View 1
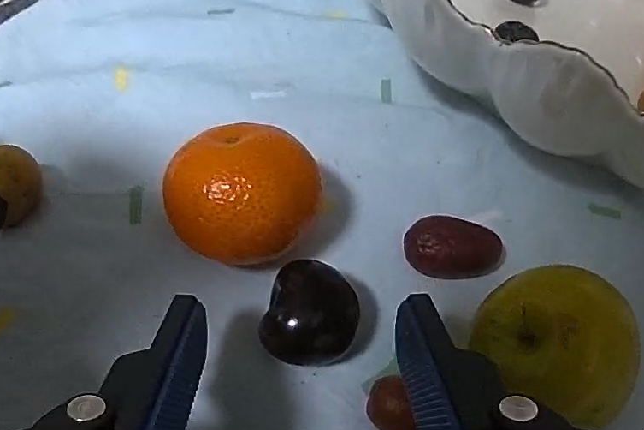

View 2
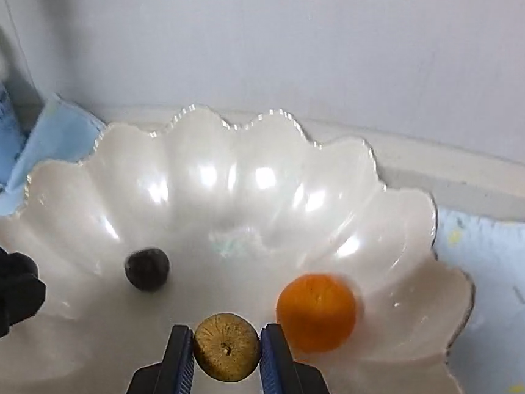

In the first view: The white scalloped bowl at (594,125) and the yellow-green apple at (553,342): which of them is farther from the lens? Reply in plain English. The white scalloped bowl, I'd say.
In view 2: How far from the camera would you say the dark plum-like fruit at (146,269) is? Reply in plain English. It's about 0.230 m away.
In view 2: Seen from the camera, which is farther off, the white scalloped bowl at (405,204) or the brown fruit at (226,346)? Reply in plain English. The farther one is the white scalloped bowl.
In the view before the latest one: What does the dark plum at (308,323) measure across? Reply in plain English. 0.024 m wide.
